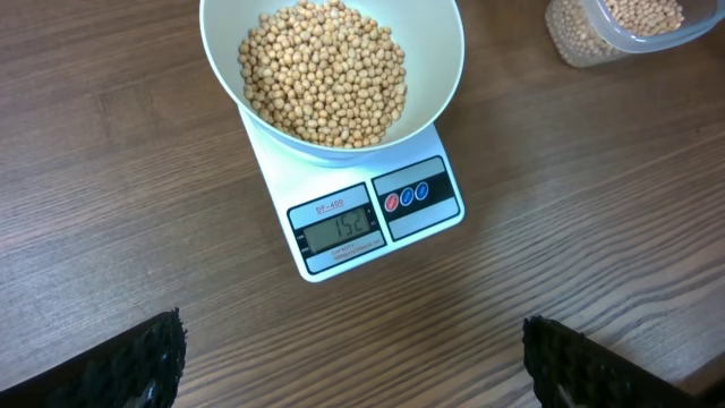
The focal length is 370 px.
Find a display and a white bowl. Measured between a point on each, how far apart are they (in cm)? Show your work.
Display: at (346, 226), depth ~ 29.9 cm
White bowl: at (424, 20), depth ~ 27.7 cm
Difference in the image plane ~ 16.7 cm
Depth difference = 29.9 - 27.7 = 2.2 cm
Distance = sqrt(difference in the image plane**2 + depth difference**2) = sqrt(16.7**2 + 2.2**2) = 16.8 cm
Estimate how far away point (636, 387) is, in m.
0.062
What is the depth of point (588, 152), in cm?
38.0
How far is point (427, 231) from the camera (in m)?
0.314
